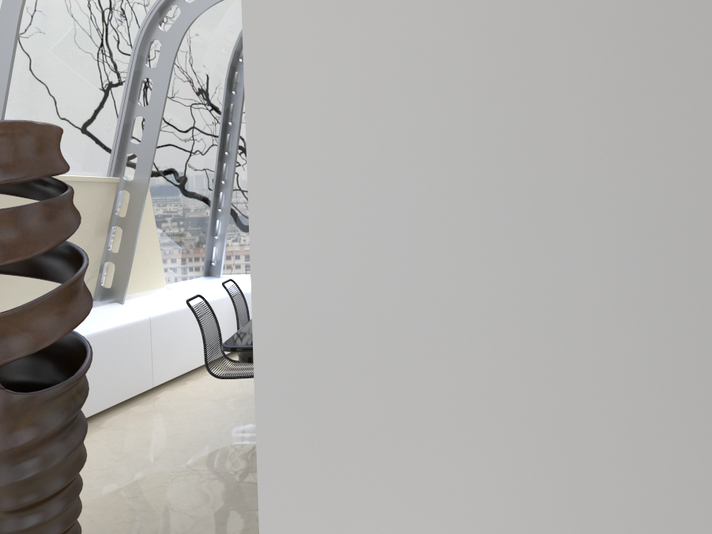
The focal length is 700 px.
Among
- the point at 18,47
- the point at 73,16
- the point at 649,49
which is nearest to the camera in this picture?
the point at 649,49

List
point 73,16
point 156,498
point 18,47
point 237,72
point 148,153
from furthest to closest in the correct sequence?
point 237,72, point 148,153, point 73,16, point 18,47, point 156,498

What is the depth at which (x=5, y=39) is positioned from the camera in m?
3.85

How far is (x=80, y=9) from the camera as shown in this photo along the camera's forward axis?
462cm

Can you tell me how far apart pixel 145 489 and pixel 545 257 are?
3854 mm

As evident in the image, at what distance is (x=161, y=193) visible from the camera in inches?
246

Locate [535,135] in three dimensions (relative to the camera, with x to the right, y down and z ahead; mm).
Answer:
(65, -48, 253)

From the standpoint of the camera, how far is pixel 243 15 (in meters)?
0.28

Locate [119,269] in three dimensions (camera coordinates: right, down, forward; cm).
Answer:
(-189, 2, 559)

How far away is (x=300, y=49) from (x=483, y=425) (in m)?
0.16

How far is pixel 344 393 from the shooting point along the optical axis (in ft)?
0.92

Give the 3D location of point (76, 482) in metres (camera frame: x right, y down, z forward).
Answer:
(-1.14, 0.88, 2.86)

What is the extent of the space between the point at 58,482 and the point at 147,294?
3.50m

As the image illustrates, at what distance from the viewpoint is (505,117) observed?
256 mm

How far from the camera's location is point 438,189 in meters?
0.26

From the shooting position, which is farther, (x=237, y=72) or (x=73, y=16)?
(x=237, y=72)

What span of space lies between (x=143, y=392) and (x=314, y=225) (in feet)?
18.8

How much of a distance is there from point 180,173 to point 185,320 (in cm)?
139

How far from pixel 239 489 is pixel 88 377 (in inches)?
67.9

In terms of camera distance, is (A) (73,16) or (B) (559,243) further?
(A) (73,16)

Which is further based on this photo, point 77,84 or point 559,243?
point 77,84

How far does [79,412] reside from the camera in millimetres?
2878

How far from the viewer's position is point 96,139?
5184mm
